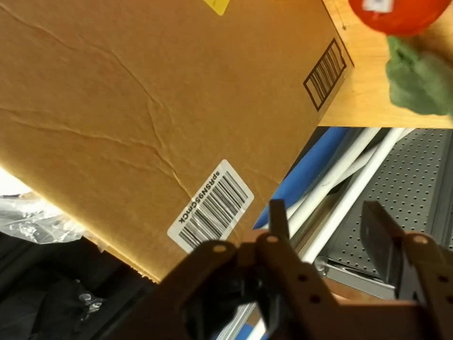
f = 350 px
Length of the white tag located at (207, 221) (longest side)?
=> 7.5 cm
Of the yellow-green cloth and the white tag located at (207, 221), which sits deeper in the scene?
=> The yellow-green cloth
